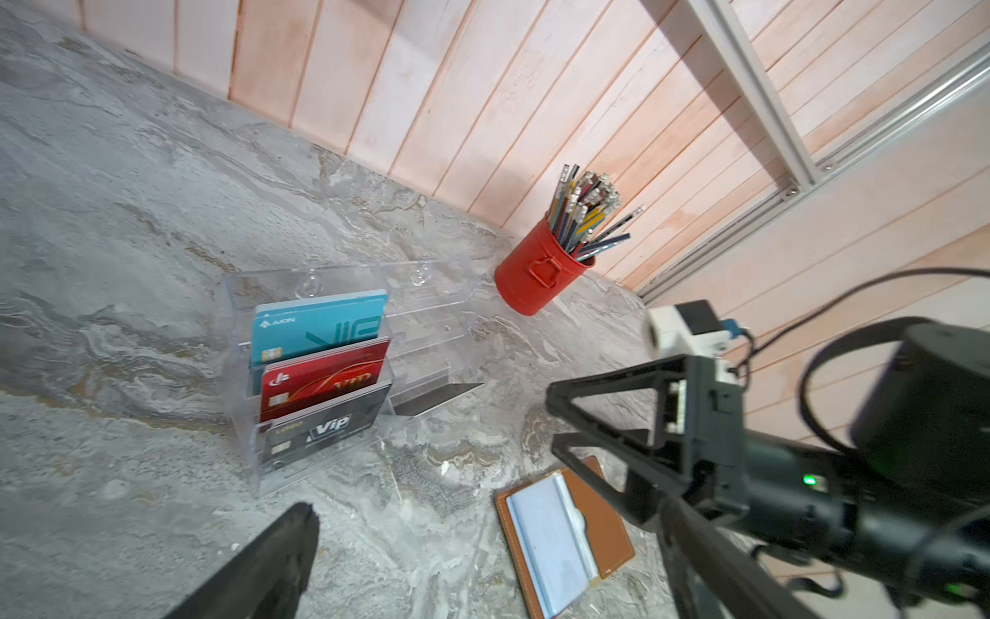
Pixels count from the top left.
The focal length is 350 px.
The vertical direction in the picture that takes the red cup at (538, 269) to the red card at (317, 377) is down.
For the red card at (317, 377) to line up with the gripper, a person would need to move it in this view to the right.
Carrying the red card at (317, 377) to the red cup at (538, 269) means a horizontal move to the right in the frame.
In distance from the camera, the red card at (317, 377) compared with the red cup at (538, 269) is closer.
